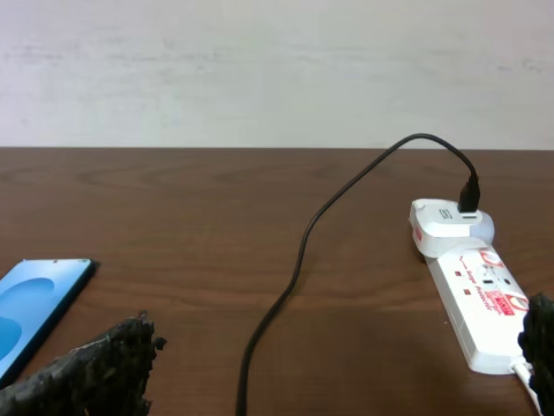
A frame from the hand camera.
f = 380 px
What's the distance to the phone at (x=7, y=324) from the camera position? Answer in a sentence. The depth of the phone at (x=7, y=324) is 0.293 m.
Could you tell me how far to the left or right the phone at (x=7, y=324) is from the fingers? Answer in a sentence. In the left-right direction, the phone at (x=7, y=324) is displaced from the claw by 0.251 m to the left.
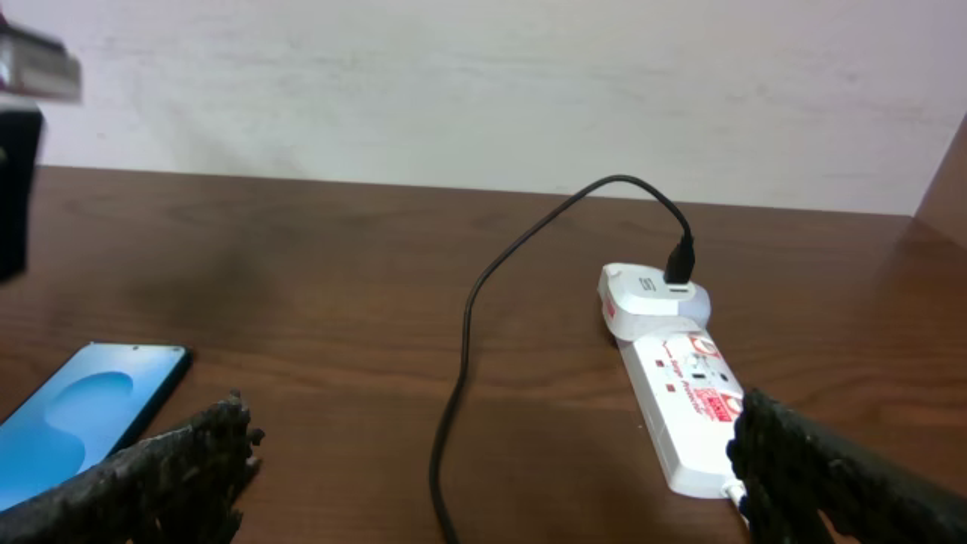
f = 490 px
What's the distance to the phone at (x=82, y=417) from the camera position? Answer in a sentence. The depth of the phone at (x=82, y=417) is 0.287 m.
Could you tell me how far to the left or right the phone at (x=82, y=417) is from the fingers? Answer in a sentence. In the left-right direction, the phone at (x=82, y=417) is displaced from the claw by 0.236 m to the left.
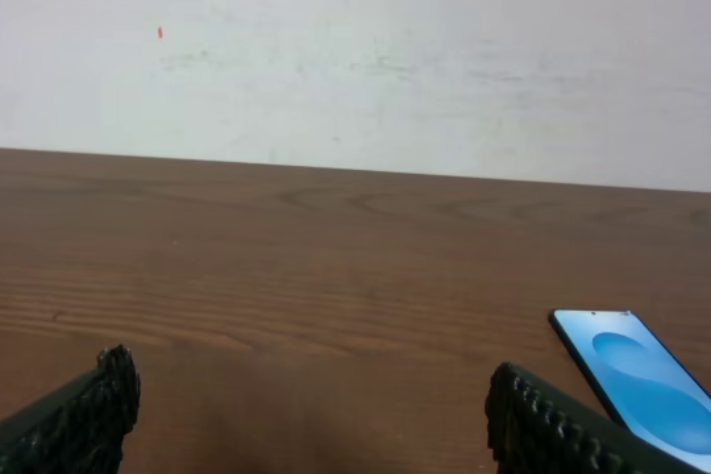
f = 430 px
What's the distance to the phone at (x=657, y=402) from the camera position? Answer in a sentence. The depth of the phone at (x=657, y=402) is 0.292 m.
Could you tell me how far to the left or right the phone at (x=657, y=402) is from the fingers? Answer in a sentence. In the left-right direction, the phone at (x=657, y=402) is displaced from the claw by 0.238 m to the right.
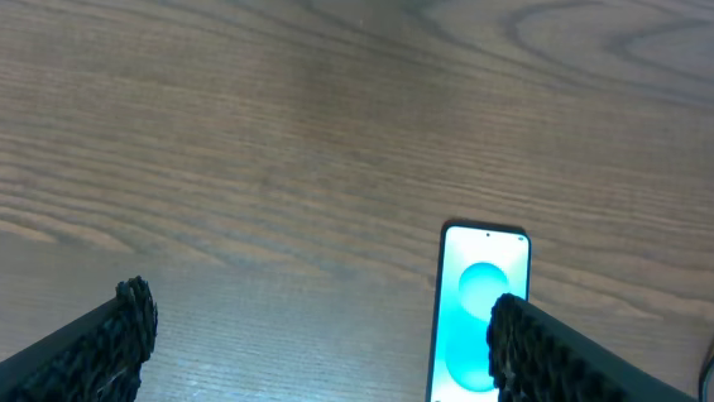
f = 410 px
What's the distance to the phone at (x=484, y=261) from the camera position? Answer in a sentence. The depth of the phone at (x=484, y=261) is 0.343 m.
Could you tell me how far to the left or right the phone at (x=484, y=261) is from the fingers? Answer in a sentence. In the left-right direction, the phone at (x=484, y=261) is displaced from the claw by 0.136 m to the right.
